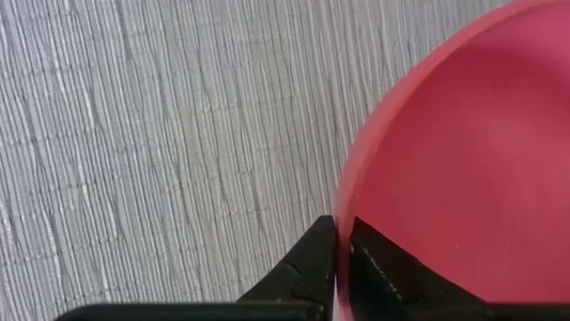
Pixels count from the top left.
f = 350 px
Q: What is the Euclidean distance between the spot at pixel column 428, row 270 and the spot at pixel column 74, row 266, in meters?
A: I get 0.170 m.
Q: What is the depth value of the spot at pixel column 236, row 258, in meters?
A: Close to 0.181 m.
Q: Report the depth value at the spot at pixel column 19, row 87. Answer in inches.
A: Close to 6.6 in.
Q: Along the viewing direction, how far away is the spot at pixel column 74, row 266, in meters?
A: 0.172 m or so.
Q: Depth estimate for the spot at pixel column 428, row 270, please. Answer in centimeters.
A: It's 6.8 cm away.
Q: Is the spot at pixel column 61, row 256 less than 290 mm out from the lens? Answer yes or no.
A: yes
